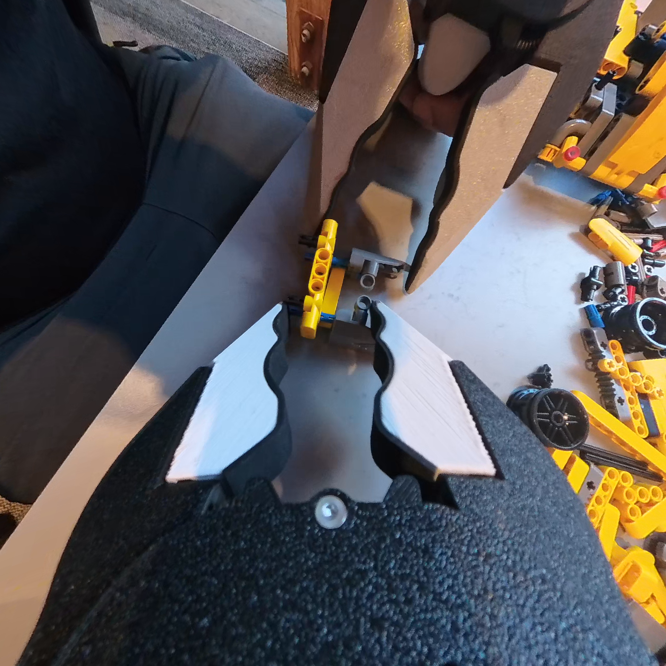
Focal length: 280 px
The depth of pixel 438,104 is 14 centimetres.
Measured from the camera, the farther of pixel 646,344 and pixel 455,436 is pixel 646,344.
Pixel 354,0 sits 10 centimetres from the camera.
